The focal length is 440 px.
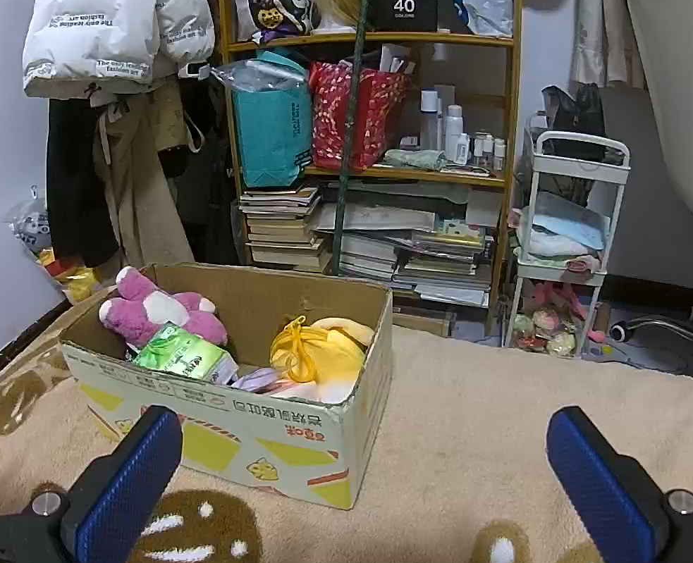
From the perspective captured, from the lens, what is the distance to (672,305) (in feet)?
3.731

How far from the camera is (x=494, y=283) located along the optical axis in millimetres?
1058

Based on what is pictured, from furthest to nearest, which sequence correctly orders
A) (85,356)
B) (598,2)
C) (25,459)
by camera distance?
(598,2) > (25,459) > (85,356)

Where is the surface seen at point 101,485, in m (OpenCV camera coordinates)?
(-0.049, 0.040, 0.070)

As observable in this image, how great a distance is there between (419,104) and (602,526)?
110.3 cm

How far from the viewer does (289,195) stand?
3.484ft

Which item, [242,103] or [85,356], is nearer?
[85,356]

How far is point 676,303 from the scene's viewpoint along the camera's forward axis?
1.132 meters

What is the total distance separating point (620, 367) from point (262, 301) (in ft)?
1.276

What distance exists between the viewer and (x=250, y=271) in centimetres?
38.0

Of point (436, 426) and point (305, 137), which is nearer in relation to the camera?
point (436, 426)

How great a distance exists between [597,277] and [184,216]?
110.9 cm

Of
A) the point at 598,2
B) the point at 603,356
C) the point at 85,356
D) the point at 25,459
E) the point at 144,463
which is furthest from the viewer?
the point at 603,356

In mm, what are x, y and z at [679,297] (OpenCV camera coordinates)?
(1092, 49, 1124)

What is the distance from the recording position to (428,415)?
374 mm

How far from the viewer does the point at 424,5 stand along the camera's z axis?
0.796 meters

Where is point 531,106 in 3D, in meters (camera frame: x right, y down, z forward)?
(0.488, -0.469, 1.015)

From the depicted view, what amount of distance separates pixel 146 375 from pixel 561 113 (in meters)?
0.796

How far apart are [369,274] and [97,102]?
2.689 feet

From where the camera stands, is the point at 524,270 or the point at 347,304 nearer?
the point at 347,304

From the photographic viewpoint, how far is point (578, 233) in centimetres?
83.2

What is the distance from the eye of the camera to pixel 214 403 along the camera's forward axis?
0.256 m

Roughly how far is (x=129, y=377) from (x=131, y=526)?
0.227 metres
